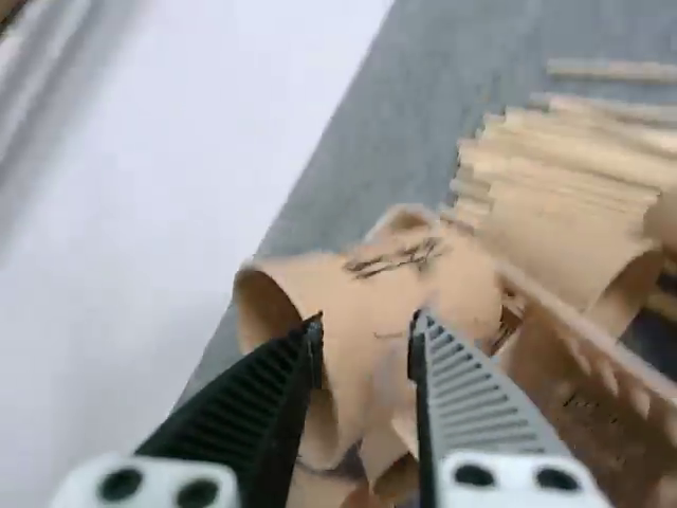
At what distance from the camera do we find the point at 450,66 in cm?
40.9

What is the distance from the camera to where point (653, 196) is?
29.7cm

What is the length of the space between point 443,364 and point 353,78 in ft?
1.347

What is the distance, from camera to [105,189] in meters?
0.358

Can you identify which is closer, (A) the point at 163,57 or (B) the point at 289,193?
(A) the point at 163,57

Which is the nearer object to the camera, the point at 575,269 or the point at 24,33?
the point at 575,269

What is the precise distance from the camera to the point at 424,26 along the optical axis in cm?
43.7

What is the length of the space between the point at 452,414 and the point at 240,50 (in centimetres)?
37.6

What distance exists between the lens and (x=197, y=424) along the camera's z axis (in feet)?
0.291

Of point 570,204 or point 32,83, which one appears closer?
point 32,83

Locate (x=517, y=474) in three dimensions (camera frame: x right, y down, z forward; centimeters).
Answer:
(2.7, 3.4, 7.3)

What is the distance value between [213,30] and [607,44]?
0.292 meters

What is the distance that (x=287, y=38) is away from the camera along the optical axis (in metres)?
0.421

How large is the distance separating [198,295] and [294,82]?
8.62 inches

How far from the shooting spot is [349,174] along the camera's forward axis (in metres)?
0.435

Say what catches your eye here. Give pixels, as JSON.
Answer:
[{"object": "paper cup", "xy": [366, 274]}]

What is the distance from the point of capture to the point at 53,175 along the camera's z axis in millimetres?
330

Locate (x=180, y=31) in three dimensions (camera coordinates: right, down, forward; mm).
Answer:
(-116, -164, 354)
